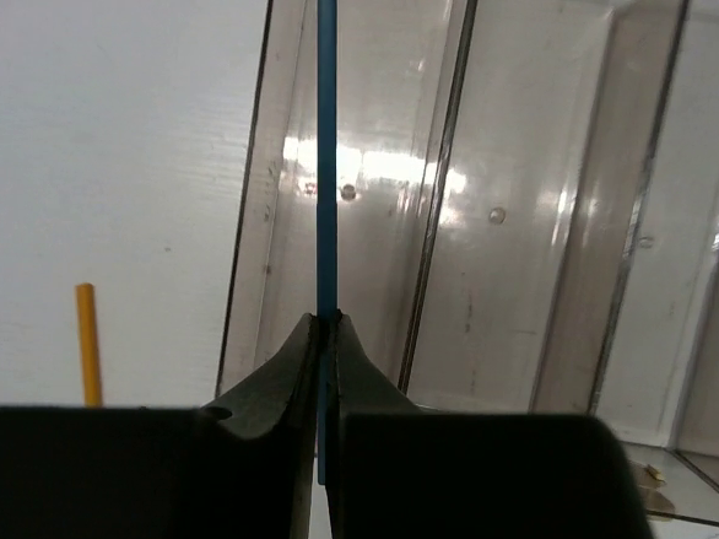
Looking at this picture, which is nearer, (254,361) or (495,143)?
(495,143)

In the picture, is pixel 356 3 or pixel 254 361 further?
pixel 254 361

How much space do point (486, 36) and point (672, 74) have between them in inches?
3.73

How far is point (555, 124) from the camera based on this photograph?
246 mm

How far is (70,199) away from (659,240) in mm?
317

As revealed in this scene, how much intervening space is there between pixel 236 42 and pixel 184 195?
8.5 cm

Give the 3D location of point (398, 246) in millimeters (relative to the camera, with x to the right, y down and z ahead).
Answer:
(20, -12, 257)

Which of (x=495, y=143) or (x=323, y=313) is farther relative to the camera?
(x=495, y=143)

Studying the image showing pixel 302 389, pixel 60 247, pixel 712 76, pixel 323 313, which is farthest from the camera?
pixel 60 247

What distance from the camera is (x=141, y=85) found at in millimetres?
251

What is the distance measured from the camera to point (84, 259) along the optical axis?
26.5 cm

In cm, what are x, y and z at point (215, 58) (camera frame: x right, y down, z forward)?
(-7.5, -11.0, 24.8)

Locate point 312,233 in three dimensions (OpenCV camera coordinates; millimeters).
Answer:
(-25, -19, 258)

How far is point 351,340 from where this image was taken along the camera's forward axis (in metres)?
0.116

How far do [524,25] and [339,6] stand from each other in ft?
0.306

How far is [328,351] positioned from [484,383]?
17.7 cm

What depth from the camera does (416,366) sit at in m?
0.265

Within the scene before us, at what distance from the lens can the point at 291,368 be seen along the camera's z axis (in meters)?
0.096

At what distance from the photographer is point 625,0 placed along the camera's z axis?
0.775 ft

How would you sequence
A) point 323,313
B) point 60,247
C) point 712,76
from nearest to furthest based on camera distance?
point 323,313
point 712,76
point 60,247

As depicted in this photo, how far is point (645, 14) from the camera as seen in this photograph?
0.778 feet

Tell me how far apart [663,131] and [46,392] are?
0.369m

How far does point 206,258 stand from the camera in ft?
0.860
